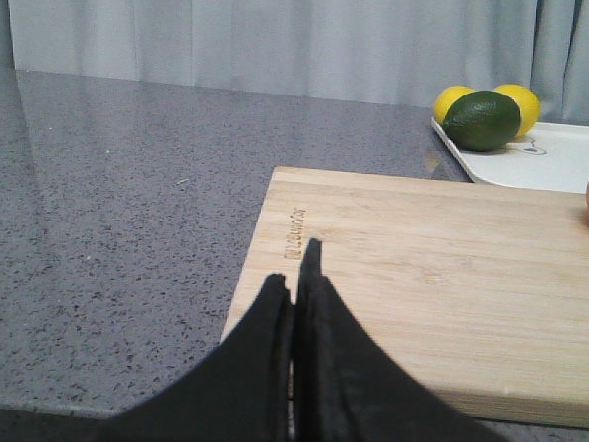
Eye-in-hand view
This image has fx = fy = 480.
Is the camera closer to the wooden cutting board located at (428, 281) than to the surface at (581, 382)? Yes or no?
no
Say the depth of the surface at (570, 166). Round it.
52 cm
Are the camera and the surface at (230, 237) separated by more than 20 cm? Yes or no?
yes
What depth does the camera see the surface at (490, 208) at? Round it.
36 cm
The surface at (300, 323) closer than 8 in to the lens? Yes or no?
yes
